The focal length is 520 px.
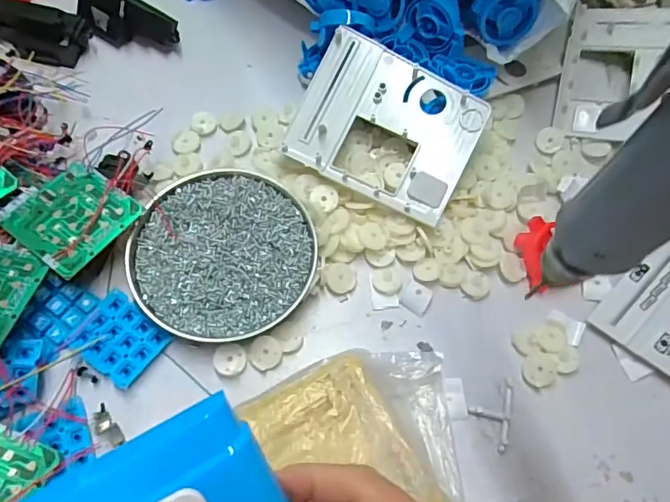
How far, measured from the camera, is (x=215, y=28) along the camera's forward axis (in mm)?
511

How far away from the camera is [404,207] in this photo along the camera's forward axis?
1.357 feet

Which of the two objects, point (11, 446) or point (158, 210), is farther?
point (158, 210)

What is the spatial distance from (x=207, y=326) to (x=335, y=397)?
0.108 meters

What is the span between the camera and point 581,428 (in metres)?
0.368

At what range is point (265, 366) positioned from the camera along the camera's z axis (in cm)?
37.5

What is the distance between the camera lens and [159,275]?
1.278 ft

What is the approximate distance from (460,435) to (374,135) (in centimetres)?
24.9

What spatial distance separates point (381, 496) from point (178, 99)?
38.6 cm

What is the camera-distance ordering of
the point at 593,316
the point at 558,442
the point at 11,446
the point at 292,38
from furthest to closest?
the point at 292,38
the point at 593,316
the point at 558,442
the point at 11,446

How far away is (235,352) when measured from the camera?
0.377m

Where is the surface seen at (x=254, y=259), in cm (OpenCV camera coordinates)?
(-6.1, 0.7, 39.7)

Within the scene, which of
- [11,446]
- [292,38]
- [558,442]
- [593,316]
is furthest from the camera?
[292,38]

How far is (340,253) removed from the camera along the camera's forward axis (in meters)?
0.409

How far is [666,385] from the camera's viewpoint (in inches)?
14.99

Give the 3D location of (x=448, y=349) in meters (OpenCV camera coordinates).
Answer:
(0.084, 0.073, 0.390)

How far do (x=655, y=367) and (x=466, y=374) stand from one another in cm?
13.9

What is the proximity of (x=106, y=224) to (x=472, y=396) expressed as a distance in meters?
0.288

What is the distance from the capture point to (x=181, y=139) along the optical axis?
0.449m

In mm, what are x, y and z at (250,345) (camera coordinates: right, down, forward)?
(-61, 69, 379)

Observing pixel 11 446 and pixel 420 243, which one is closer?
pixel 11 446

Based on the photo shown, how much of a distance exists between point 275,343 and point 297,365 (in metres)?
0.022

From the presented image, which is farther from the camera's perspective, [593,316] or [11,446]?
[593,316]
